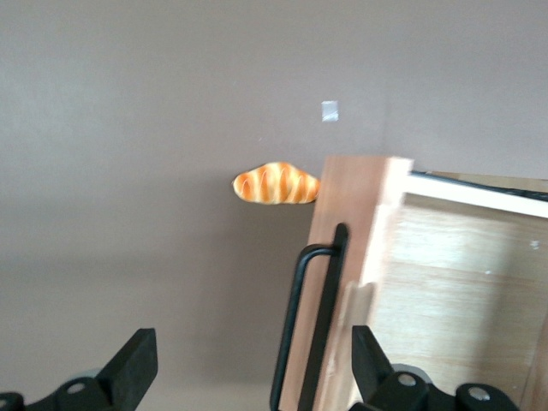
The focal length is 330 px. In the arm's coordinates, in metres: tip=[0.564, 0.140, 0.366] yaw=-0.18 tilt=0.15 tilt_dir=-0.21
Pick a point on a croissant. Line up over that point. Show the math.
Croissant: at (275, 183)
Going straight down, the gripper lands at: (231, 205)
Error right in the picture ≈ 0.063 m
Error up in the picture ≈ 0.036 m
Picture right, in the arm's axes = (cos(yaw), sin(yaw)) = (cos(-0.18), sin(-0.18)) = (0.984, -0.179)
Picture up, in the arm's axes = (-sin(yaw), cos(yaw)) = (0.179, 0.984)
Move = error right * picture right + error up * picture up = 0.063 * (0.984, -0.179) + 0.036 * (0.179, 0.984) = (0.068, 0.024) m
New position = tip + move = (0.564, 0.140) + (0.068, 0.024) = (0.632, 0.164) m
Length of the move = sqrt(0.068^2 + 0.024^2) = 0.072 m
Lined up before moving (within 0.02 m)? 0.072 >= 0.02, so no
